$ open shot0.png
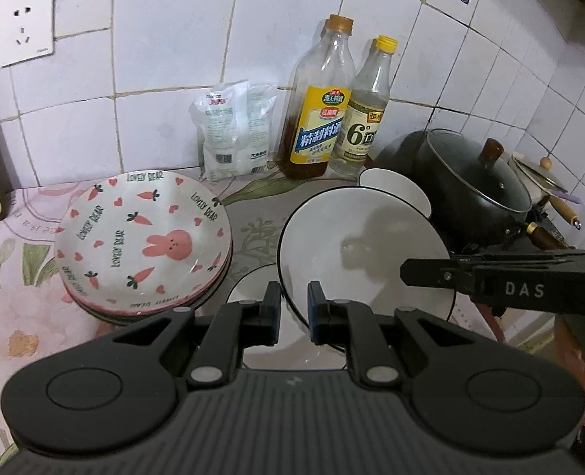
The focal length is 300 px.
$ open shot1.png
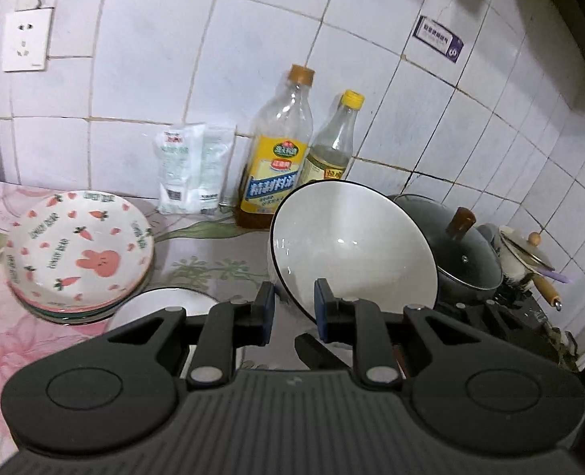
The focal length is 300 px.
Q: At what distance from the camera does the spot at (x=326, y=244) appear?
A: Roughly 20.9 cm from the viewpoint.
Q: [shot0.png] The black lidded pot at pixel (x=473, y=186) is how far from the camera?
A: Roughly 40.5 cm.
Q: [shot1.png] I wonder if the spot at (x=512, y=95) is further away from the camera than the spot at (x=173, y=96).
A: Yes
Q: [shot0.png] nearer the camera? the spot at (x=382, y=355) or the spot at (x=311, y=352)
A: The spot at (x=382, y=355) sits closer.
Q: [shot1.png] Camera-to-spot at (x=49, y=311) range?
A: The spot at (x=49, y=311) sits about 21.6 cm away.
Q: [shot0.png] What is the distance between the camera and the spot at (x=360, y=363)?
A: Approximately 6.6 cm.
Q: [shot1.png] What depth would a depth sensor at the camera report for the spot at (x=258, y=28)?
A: Roughly 33.1 cm from the viewpoint.
